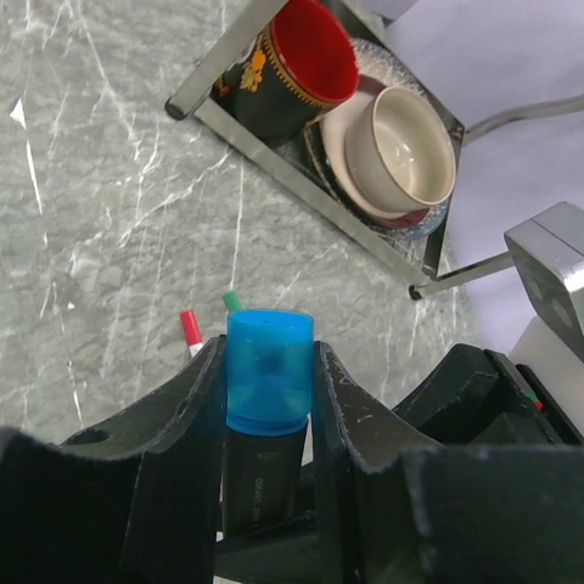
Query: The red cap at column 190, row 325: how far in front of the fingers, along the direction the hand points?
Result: 16.3 cm
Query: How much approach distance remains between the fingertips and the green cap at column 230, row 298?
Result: 20.6 cm
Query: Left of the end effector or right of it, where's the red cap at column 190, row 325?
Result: Left
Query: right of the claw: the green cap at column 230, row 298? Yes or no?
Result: No
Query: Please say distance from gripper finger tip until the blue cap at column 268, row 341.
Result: 1.4 cm
